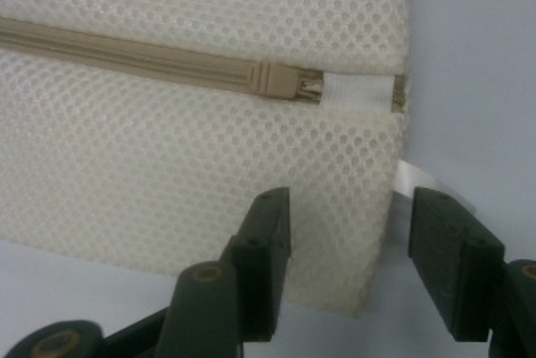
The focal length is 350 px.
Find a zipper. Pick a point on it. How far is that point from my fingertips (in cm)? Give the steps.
Where the fingertips would meet: pixel (346, 210), depth ≈ 11.2 cm
Zipper: pixel (269, 80), depth ≈ 10.7 cm
Forward = object depth − fingertip depth = 10.7 − 11.2 = -0.5 cm
Right of the fingertips ≈ -2.4 cm
Down from the fingertips ≈ -4.1 cm
Total distance = √(forward² + right² + down²) = √((-0.5)² + (-2.4)² + (-4.1)²) = 4.8 cm
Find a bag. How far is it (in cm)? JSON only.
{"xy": [170, 107], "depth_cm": 11.8}
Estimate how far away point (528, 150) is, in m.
0.13
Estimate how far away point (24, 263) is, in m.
0.15
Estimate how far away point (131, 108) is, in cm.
12.0
